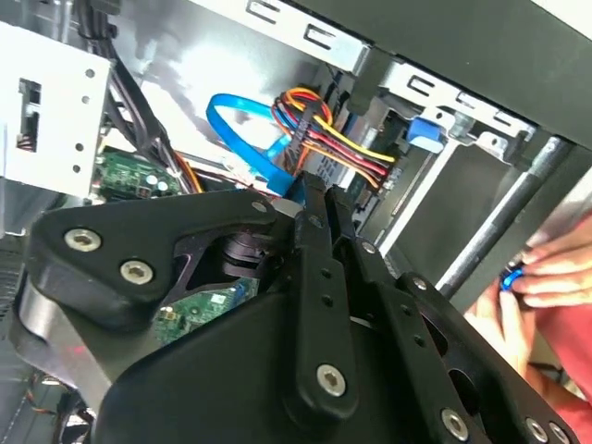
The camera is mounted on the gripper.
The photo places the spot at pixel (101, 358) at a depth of 6.2 centimeters.
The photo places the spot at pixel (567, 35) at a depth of 14.3 centimeters.
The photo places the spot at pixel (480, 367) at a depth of 9.3 centimeters.
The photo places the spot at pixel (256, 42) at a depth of 28.3 centimeters.
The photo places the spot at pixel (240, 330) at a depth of 7.3 centimeters.
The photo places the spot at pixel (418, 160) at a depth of 18.5 centimeters.
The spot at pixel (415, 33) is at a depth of 13.5 centimeters.
